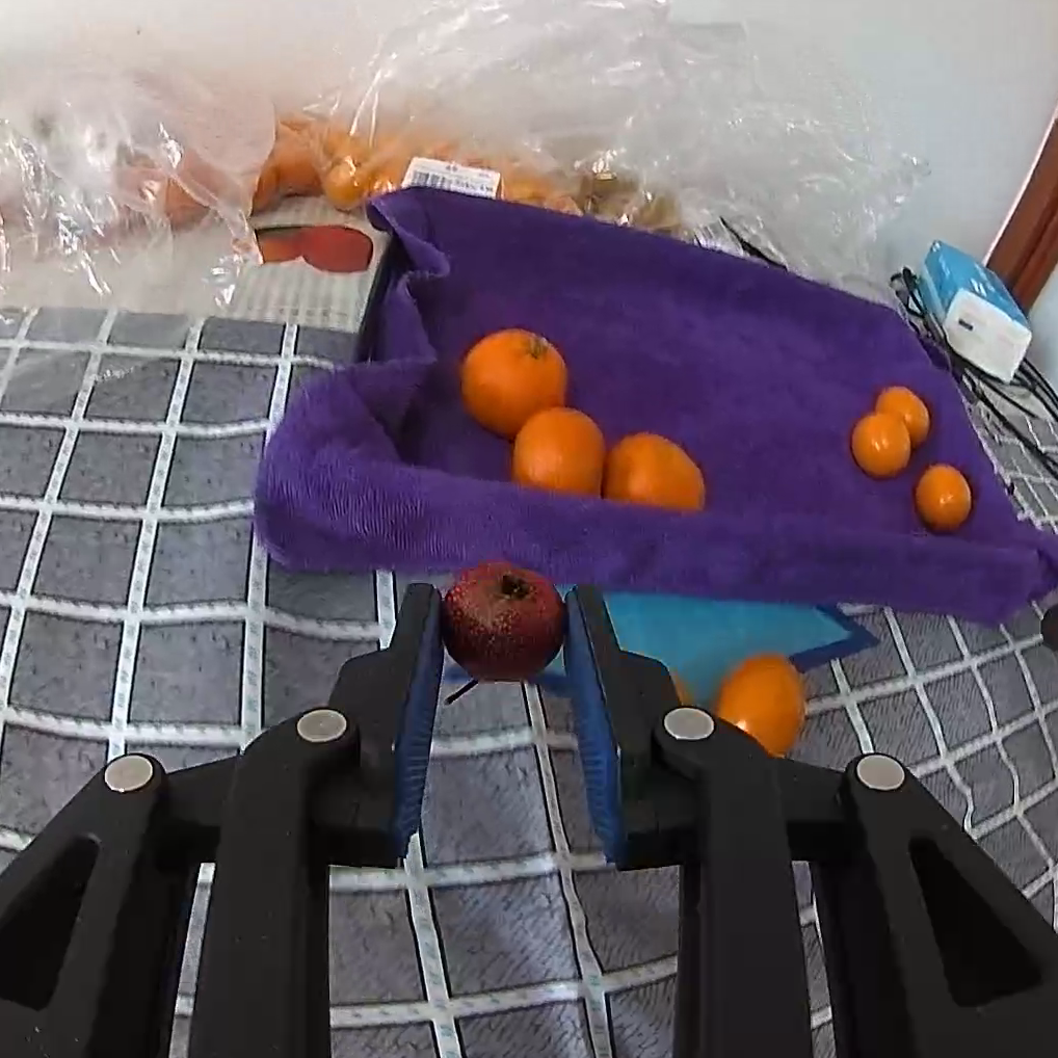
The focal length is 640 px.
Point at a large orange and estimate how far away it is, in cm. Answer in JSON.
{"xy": [513, 373], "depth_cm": 23.4}
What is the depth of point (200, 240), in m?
0.264
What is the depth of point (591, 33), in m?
0.353
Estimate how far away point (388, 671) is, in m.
0.090
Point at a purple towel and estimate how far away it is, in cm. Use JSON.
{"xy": [750, 364], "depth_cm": 33.3}
